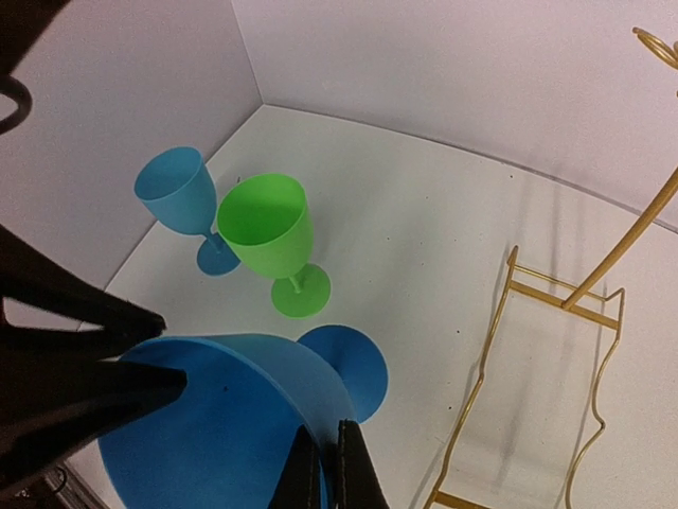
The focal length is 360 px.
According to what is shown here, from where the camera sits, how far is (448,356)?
38.2 cm

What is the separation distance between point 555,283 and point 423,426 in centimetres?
24.5

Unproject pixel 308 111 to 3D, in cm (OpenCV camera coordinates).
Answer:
(-4.4, -27.6, 66.6)

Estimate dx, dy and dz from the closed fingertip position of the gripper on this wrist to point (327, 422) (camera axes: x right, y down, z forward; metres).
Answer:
(0.000, -0.005, 0.001)

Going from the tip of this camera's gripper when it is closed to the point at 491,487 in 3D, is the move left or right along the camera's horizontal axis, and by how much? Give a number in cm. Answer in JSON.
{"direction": "right", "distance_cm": 16.4}

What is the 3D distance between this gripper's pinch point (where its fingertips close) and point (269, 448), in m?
0.071

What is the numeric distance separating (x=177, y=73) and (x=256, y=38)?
0.170m

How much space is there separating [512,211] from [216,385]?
46.3 cm

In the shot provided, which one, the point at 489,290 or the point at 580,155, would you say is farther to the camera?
the point at 580,155

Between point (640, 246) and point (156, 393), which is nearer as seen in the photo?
point (156, 393)

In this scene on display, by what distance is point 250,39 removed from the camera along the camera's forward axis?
57.4 centimetres

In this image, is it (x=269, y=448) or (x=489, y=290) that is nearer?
(x=269, y=448)

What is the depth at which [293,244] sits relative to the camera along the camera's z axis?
1.031 ft

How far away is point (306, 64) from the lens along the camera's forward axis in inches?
22.59

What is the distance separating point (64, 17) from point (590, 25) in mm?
636

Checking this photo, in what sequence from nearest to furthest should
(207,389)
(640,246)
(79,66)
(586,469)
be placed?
(207,389) < (586,469) < (79,66) < (640,246)

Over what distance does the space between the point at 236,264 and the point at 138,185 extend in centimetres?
17.5

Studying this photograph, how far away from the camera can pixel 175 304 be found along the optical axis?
0.467m

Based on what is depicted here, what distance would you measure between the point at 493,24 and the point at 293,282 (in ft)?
1.379

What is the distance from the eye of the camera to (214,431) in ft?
0.461

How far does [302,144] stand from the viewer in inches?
23.74

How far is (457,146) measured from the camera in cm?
57.1

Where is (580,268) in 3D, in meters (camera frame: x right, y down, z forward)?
(0.331, 0.018, 0.409)

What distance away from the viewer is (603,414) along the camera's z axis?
0.309 m

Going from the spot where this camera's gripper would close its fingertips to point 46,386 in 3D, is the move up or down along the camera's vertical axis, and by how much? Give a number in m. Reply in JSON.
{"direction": "up", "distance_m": 0.022}

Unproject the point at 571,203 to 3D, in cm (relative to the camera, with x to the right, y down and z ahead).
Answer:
(36.1, -7.8, 46.4)

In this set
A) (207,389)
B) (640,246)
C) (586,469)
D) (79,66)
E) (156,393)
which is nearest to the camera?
(156,393)
